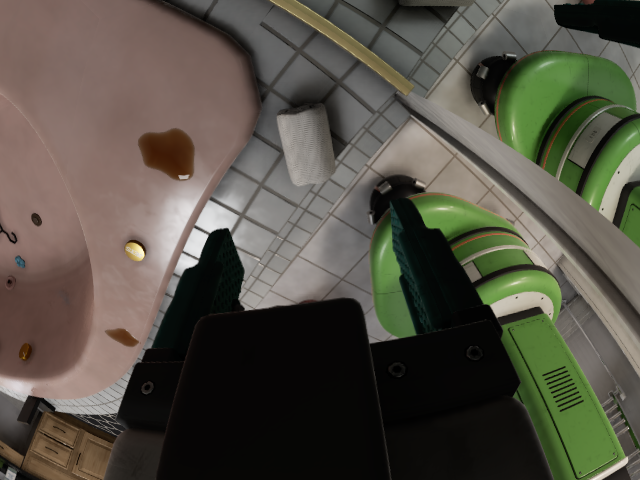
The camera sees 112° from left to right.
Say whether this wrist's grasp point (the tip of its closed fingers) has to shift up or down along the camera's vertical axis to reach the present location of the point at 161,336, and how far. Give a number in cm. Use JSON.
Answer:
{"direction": "down", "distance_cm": 3.3}

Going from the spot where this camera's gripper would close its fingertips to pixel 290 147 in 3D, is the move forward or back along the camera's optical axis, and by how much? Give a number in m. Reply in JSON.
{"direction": "forward", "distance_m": 0.186}

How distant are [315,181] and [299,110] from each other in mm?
82

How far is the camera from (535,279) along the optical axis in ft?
2.04

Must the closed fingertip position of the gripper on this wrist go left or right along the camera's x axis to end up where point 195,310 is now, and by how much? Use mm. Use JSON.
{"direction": "left", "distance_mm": 40}

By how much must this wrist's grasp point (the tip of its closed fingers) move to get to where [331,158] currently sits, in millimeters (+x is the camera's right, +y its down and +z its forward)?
(17, -93, 210)

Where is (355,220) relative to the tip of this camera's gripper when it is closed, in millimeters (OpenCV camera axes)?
(123, -64, 936)

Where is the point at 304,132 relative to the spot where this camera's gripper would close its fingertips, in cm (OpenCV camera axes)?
(-1.3, -11.3, 17.5)

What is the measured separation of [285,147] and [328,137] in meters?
0.05

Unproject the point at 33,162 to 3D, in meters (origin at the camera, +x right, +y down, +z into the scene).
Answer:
(-0.960, -0.260, 0.775)

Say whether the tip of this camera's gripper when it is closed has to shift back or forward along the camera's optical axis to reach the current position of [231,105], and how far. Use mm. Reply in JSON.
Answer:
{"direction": "forward", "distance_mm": 182}

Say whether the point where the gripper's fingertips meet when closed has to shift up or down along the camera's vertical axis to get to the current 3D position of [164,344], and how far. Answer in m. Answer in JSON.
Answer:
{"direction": "down", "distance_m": 0.035}

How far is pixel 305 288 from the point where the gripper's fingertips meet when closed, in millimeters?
1115

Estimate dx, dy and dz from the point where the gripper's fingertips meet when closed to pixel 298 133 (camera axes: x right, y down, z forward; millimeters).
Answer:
(-19, -112, 176)

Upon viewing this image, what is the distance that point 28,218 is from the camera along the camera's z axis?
0.89m

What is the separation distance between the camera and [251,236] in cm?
46.5

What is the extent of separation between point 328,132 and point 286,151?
5.2 cm

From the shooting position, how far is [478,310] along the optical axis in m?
0.08

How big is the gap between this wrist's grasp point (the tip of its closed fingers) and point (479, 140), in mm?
246

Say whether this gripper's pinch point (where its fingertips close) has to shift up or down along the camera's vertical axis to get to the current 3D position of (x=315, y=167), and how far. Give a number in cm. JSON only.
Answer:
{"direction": "up", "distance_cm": 7.9}
